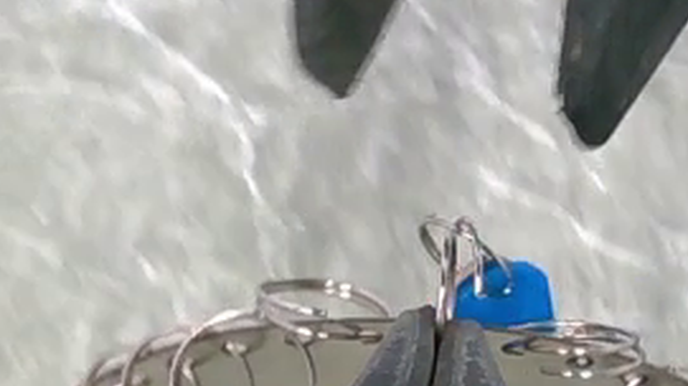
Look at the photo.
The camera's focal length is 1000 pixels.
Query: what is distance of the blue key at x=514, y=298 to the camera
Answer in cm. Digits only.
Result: 16.1
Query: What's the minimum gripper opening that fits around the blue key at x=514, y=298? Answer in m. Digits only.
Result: 0.015
